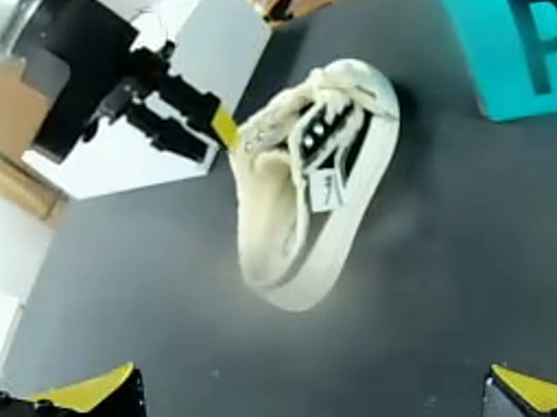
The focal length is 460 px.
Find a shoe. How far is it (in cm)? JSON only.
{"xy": [311, 156], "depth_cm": 37.6}
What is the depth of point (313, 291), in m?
0.382
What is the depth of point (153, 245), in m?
0.568
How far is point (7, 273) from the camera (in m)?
1.346
